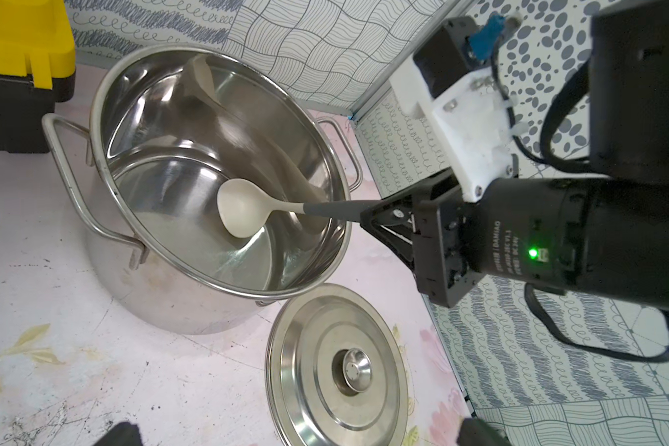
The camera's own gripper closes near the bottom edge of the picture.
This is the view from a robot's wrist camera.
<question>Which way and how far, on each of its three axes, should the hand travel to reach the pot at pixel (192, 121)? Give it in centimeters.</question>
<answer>To land the fingertips on the pot at pixel (192, 121), translate the gripper 13.8 cm left, 3.4 cm up and 39.4 cm forward.</answer>
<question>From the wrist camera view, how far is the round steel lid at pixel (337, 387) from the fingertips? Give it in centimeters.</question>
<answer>The round steel lid at pixel (337, 387) lies roughly 39.8 cm from the fingertips.</answer>
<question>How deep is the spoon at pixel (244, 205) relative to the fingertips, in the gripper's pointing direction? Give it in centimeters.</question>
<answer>Measured along the approach axis, the fingertips are short of the spoon at pixel (244, 205) by 38.3 cm.</answer>
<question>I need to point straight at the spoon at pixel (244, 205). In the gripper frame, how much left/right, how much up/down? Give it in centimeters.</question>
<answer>To line the gripper up with the spoon at pixel (244, 205) in its own frame, it should move 7.6 cm left and 7.1 cm down.</answer>
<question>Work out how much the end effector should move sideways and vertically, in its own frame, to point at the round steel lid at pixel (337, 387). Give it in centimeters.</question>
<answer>The in-plane displacement from the gripper axis to the round steel lid at pixel (337, 387) amounts to 5.4 cm right and 28.4 cm down.</answer>
